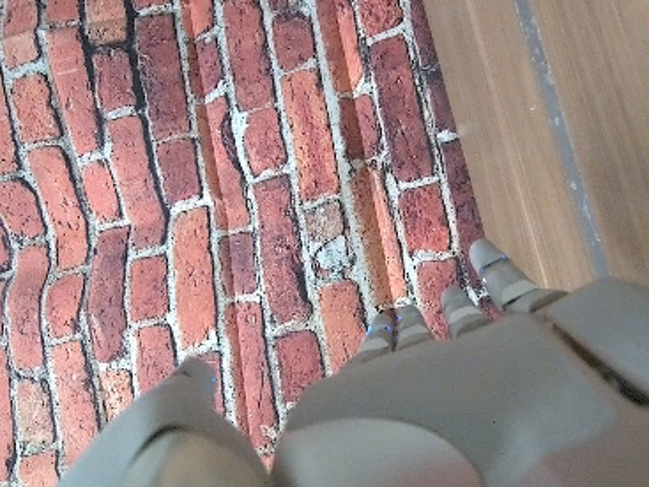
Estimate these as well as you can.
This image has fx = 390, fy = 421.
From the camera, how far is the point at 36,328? 0.624 m.
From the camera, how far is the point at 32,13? 0.652 m.
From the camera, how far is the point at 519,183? 0.321 m.
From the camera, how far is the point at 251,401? 0.540 m.
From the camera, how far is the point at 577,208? 0.232 m.
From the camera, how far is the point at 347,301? 0.527 m.
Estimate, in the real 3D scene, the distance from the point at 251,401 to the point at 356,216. 0.268 m.
